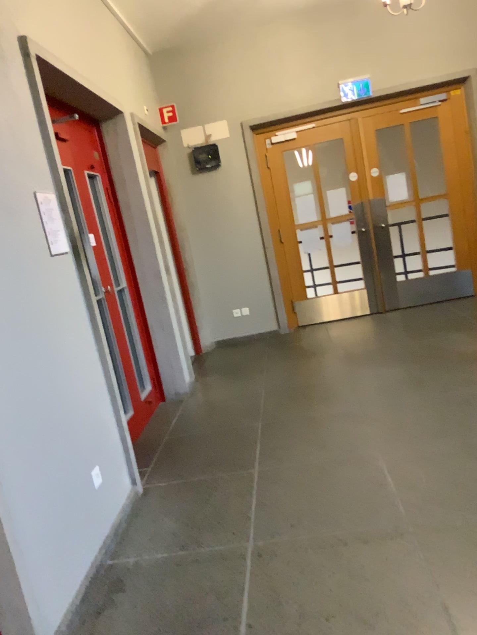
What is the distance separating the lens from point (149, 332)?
171 inches

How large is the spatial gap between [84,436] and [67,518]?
396mm

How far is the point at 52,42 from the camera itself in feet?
9.74

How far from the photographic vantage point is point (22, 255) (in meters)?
2.19

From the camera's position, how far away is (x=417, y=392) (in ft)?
12.0

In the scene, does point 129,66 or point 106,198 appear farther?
point 129,66

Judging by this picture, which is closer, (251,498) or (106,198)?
(251,498)

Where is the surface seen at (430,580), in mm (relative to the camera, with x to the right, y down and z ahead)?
(692, 972, 1891)

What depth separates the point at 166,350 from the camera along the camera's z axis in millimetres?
4461

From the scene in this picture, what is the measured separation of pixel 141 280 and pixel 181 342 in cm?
70

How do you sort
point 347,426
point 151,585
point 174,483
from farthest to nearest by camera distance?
point 347,426
point 174,483
point 151,585

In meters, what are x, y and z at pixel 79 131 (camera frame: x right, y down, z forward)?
(-1.10, -1.25, 3.66)

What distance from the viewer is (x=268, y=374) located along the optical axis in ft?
15.8

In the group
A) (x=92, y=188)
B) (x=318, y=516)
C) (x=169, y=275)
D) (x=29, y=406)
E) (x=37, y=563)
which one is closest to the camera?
(x=37, y=563)

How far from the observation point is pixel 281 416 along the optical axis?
3.73 metres

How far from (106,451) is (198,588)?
85 centimetres

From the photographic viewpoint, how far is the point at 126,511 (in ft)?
9.06

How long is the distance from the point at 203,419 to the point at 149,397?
544 millimetres

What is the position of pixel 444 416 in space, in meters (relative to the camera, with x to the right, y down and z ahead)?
(1.26, 0.64, 3.19)

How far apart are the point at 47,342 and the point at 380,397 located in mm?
2376

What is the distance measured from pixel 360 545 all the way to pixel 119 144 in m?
3.35

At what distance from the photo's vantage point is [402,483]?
255 centimetres

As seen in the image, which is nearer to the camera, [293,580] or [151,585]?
[293,580]
